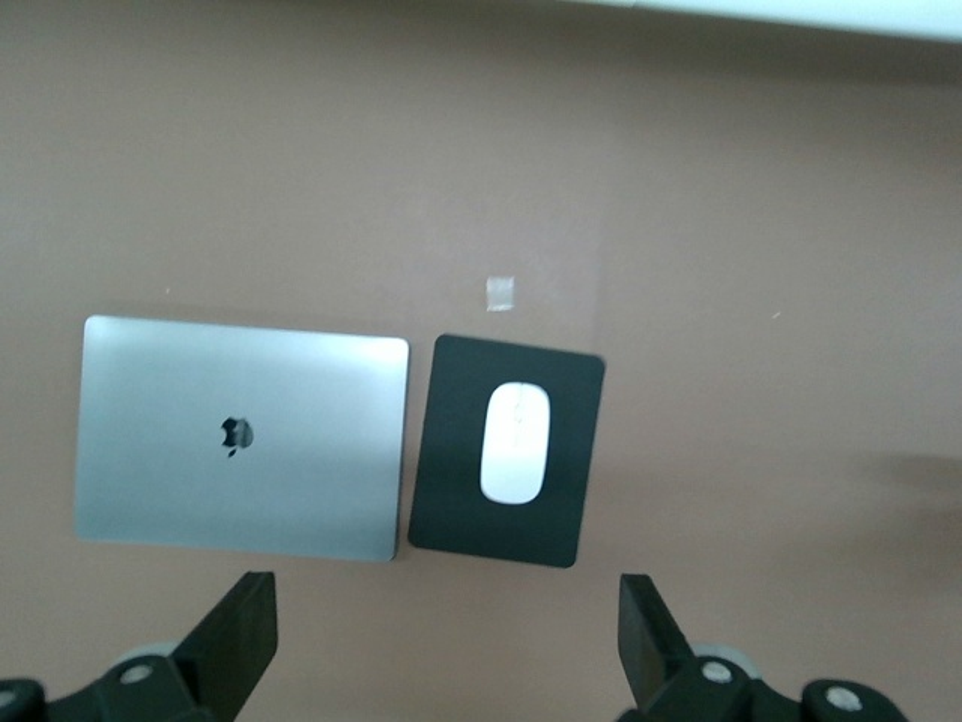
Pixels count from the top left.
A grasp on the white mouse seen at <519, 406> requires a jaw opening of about 58 mm.
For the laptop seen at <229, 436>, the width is 207 mm.
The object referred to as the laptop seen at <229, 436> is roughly 304 mm long.
